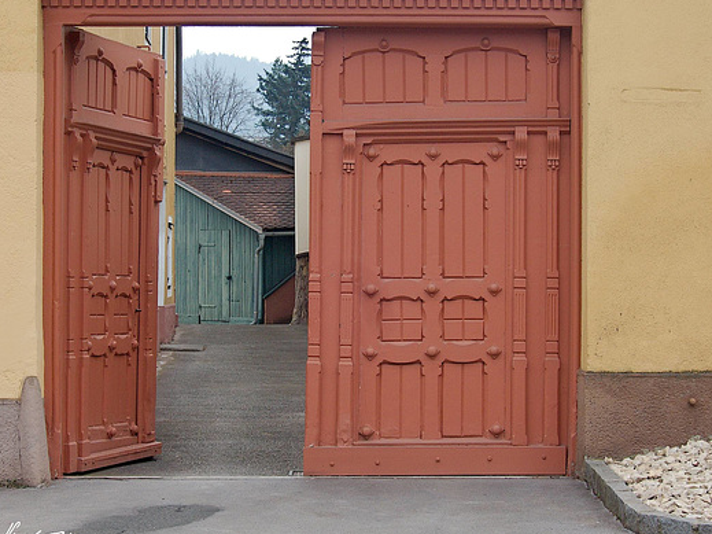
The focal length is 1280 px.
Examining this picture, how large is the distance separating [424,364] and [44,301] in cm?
269

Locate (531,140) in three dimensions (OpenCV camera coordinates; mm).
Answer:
(1235, -888, 9004)

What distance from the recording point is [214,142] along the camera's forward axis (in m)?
34.9

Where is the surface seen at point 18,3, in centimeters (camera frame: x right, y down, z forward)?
(-231, -180, 877)

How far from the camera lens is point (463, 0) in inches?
349

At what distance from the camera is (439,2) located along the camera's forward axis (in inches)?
350

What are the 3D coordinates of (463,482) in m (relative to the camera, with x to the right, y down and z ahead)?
(0.73, 1.46, 8.68)

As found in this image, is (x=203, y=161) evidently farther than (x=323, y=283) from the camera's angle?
Yes

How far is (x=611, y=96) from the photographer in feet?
28.4

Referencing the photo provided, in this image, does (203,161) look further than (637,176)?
Yes

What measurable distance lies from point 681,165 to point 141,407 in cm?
451

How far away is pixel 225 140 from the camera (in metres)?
34.7

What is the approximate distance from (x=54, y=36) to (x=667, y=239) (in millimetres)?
4442

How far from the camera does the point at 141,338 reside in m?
10.1

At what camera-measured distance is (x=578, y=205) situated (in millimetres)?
8834

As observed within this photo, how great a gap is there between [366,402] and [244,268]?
23.3 metres

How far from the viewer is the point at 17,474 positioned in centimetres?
863

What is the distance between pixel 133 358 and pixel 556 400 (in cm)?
333

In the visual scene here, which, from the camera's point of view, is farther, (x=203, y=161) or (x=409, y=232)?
(x=203, y=161)

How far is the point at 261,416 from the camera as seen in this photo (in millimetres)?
12709

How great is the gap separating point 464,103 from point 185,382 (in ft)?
24.5
